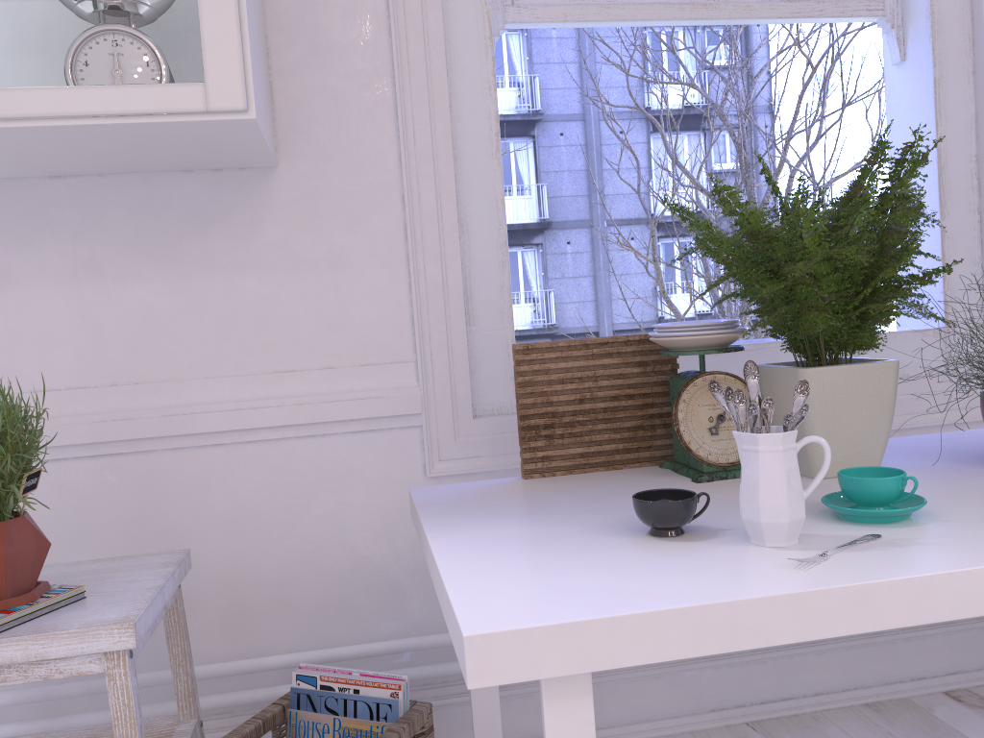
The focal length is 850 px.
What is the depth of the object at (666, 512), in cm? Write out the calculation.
Edge pixels: (632, 502), (710, 502)
Real span ≈ 9.6 cm
Span in the image = 710 - 632 = 78 px
Depth = focal length × real span / span in the image = 850 × 9.6 / 78 = 104.6 cm
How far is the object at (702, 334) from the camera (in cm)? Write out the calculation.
Edge pixels: (649, 337), (744, 332)
Real span ≈ 16.0 cm
Span in the image = √((744 - 649)² + (337 - 332)²) = 95 px
Depth = focal length × real span / span in the image = 850 × 16.0 / 95 = 143.2 cm
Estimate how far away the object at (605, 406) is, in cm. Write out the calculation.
Edge pixels: (516, 405), (670, 405)
Real span ≈ 27.4 cm
Span in the image = 670 - 516 = 154 px
Depth = focal length × real span / span in the image = 850 × 27.4 / 154 = 151.2 cm
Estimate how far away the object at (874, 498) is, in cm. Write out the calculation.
Edge pixels: (821, 500), (926, 501)
Real span ≈ 13.1 cm
Span in the image = √((926 - 821)² + (501 - 500)²) = 105 px
Depth = focal length × real span / span in the image = 850 × 13.1 / 105 = 106.0 cm
